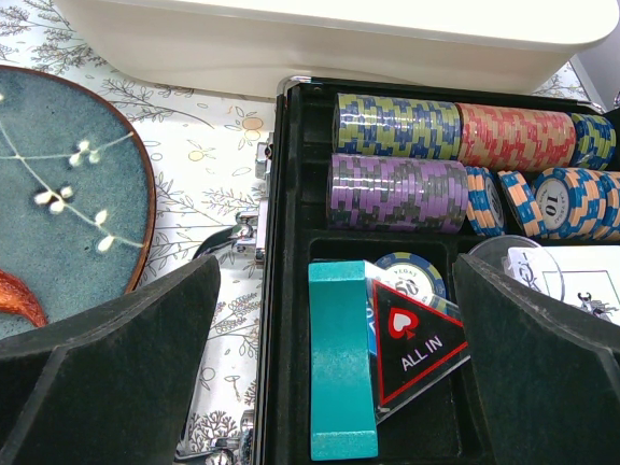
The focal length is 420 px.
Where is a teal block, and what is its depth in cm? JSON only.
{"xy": [342, 410], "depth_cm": 16.2}
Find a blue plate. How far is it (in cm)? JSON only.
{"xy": [74, 203], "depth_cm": 21.0}
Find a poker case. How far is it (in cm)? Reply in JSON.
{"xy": [440, 427], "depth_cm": 18.1}
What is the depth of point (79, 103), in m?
0.23
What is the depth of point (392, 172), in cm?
20.3
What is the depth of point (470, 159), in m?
0.23
